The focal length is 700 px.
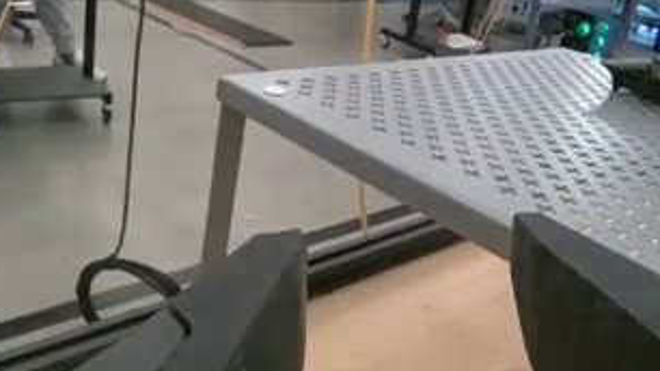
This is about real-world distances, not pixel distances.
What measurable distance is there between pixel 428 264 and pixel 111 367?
1.478 feet

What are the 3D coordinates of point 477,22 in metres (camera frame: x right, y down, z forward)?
(1.060, -1.168, 4.905)

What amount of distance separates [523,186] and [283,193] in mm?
2328

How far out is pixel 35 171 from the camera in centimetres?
243.3

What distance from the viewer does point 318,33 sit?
4.919 metres

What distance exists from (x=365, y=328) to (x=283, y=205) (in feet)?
6.762

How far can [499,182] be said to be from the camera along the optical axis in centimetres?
25.2

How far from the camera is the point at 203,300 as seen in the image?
7.8cm

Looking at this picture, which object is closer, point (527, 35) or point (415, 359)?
point (415, 359)

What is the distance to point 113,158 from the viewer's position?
2618 millimetres

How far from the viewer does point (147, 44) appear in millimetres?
4117

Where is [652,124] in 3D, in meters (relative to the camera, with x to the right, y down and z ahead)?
(0.171, -0.033, 0.365)

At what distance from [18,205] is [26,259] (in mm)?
327

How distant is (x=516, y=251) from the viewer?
0.105 meters

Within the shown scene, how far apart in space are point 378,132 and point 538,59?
25.2cm

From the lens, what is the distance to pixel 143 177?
8.221 ft

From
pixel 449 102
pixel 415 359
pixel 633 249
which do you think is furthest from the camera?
pixel 415 359

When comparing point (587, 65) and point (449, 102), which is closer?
point (449, 102)

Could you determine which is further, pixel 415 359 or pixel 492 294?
pixel 492 294

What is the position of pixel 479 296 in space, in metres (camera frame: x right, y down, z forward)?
(0.100, 0.073, 0.475)

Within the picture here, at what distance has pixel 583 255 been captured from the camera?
0.088m

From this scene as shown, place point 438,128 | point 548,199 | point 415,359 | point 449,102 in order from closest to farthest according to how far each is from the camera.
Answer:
point 548,199
point 438,128
point 449,102
point 415,359

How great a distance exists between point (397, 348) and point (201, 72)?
3477mm
